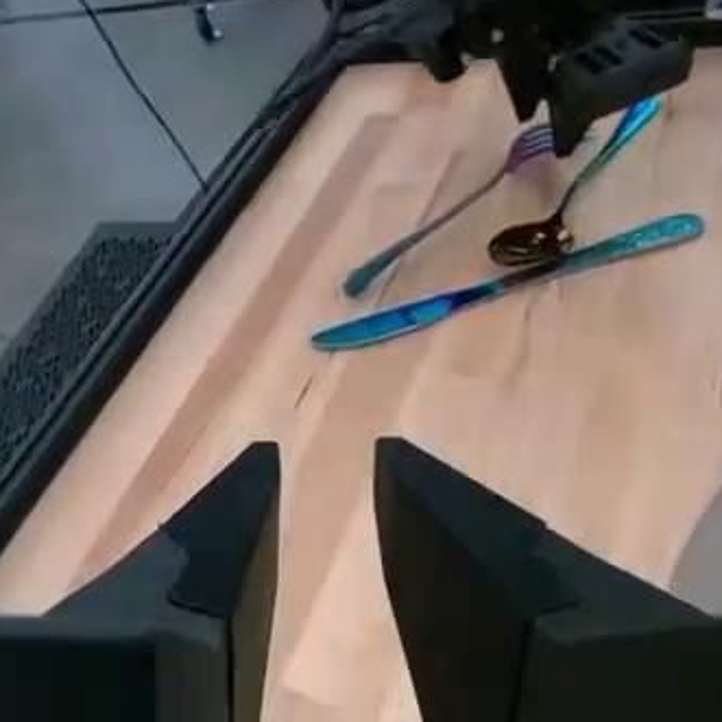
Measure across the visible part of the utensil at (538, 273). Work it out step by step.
Real size ≈ 22.9 cm
Opposite edges: (316, 347), (702, 220)
Size in the image = sqrt((702 - 316)^2 + (347 - 220)^2) = 406 px
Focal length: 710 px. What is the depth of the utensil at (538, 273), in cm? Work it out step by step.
Depth = focal length * real size / size in the image = 710 * 22.9 / 406 = 40.0 cm
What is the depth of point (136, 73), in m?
2.925
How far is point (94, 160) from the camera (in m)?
2.520
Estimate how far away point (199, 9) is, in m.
2.933
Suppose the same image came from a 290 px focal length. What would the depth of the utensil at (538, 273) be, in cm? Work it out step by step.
Depth = focal length * real size / size in the image = 290 * 22.9 / 406 = 16.4 cm
